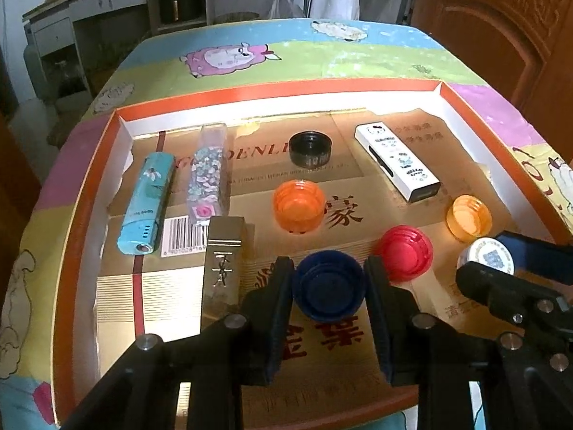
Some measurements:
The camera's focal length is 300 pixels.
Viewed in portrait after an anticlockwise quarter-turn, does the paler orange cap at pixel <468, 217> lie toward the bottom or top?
top
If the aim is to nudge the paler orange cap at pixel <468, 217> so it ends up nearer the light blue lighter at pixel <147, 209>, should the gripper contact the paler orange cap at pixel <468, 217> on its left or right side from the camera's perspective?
right
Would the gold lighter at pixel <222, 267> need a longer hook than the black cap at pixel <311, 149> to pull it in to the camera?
no
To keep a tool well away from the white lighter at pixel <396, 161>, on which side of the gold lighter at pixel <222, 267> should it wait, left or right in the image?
left
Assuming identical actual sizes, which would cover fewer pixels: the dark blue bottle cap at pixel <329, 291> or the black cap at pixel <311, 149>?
the black cap
